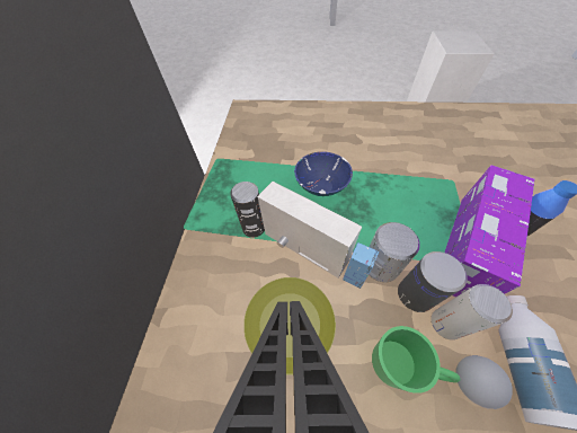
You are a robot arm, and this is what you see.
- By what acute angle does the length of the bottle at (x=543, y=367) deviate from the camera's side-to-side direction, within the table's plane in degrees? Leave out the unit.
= 81
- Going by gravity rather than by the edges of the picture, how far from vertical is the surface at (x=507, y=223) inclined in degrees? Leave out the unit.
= 90
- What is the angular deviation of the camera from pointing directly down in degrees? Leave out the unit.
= 35
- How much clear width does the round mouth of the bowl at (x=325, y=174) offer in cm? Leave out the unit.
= 13.0
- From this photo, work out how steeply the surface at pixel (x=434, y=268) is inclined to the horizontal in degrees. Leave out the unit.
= 0
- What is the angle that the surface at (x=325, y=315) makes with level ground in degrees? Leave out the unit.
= 36
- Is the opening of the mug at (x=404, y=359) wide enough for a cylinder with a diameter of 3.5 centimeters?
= Yes.
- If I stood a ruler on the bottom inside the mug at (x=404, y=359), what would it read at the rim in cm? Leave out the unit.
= 6.7
